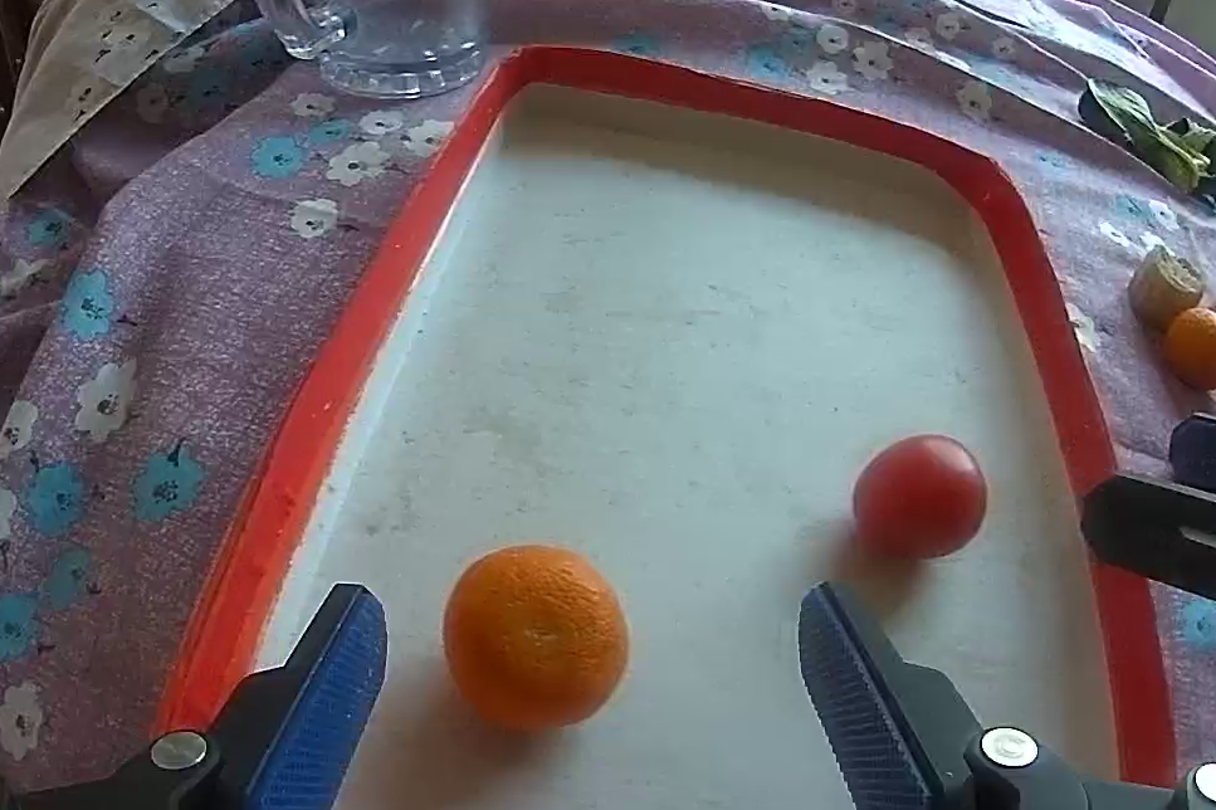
Prompt: If a curtain were drawn across the photo starting from the right edge, would the red tomato at (919, 497) be hidden before the centre is?
Response: yes

Prompt: Which direction, as seen by the camera, would carry the red tomato at (919, 497) toward the orange at (535, 633) rather than away from it: right or left?
Response: left

